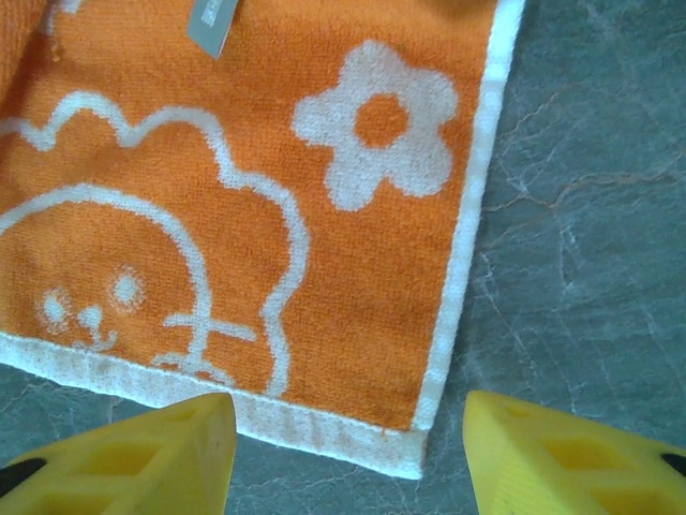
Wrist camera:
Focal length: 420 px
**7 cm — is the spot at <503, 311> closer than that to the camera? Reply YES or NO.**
NO.

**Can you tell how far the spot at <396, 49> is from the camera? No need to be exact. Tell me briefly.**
The camera is 13 cm from the spot at <396, 49>.

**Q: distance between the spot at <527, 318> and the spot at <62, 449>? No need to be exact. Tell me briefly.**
Around 11 cm.

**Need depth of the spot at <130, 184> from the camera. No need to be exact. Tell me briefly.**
15 cm from the camera.

